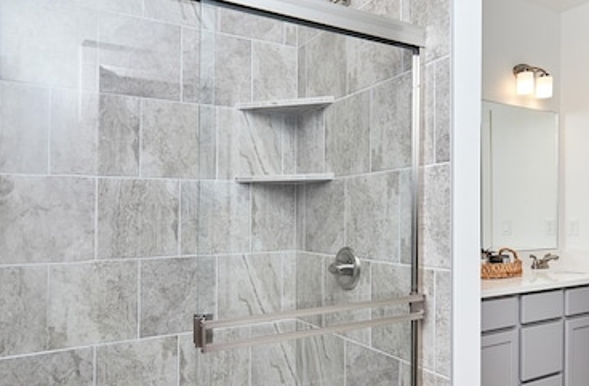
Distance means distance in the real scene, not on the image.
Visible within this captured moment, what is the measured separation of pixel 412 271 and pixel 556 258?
2243mm

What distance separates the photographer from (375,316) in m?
1.47

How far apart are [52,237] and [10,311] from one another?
237mm

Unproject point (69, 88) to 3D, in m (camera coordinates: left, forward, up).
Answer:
(0.68, 1.44, 0.31)

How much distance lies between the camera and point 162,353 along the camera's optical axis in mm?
1677

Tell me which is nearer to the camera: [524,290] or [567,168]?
[524,290]

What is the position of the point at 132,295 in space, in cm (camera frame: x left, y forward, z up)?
(57, 164, -36)

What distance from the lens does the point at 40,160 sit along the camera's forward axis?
1401mm

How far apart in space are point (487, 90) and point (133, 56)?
2.38m

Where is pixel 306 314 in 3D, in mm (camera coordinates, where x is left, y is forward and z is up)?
(-36, 1379, -361)

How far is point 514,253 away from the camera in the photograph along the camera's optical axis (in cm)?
285

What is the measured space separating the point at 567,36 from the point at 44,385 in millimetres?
3880

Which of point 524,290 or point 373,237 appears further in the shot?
point 524,290

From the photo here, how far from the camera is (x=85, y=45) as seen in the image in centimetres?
144

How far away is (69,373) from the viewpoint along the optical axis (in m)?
1.52

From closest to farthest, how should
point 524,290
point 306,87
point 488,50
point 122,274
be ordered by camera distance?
point 306,87, point 122,274, point 524,290, point 488,50

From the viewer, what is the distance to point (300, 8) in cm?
138

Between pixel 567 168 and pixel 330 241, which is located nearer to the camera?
pixel 330 241

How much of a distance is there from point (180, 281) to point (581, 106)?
3.17m

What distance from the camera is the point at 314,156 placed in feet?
4.56

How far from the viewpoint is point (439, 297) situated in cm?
146

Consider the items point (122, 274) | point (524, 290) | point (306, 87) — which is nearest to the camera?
point (306, 87)

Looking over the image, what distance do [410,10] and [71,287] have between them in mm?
1440
